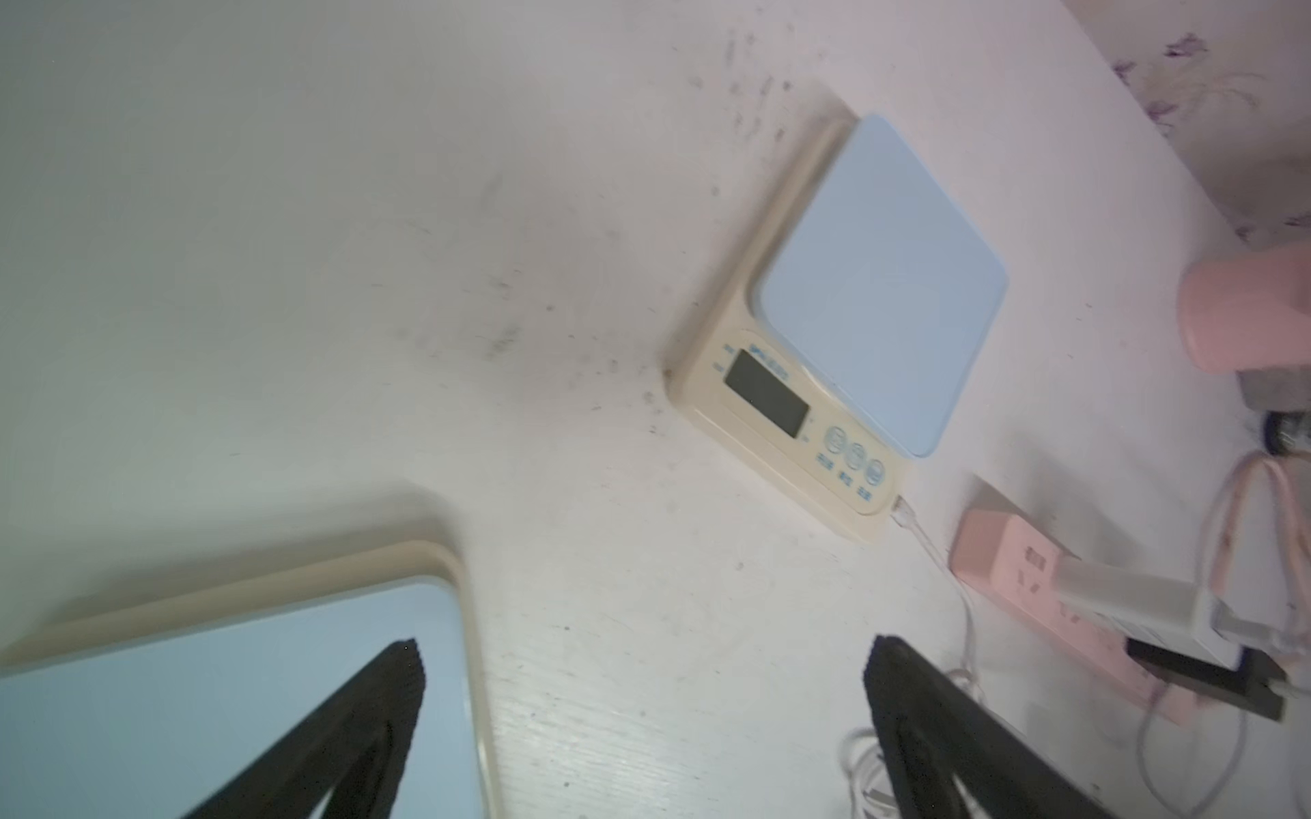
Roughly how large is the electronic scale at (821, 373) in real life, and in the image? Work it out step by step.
Actual span ≈ 17.2 cm
Edges: (766, 476), (934, 182)
Span in the image = √((934 - 766)² + (476 - 182)²) = 339 px
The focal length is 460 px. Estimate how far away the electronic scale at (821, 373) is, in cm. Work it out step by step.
Distance from the camera = focal length × actual span / span in the image = 460 × 17.2 / 339 = 23.3 cm
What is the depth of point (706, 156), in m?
0.235
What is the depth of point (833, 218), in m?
0.220
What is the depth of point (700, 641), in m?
0.224
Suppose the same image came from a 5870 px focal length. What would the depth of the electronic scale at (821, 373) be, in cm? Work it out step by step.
Distance from the camera = focal length × actual span / span in the image = 5870 × 17.2 / 339 = 297.8 cm
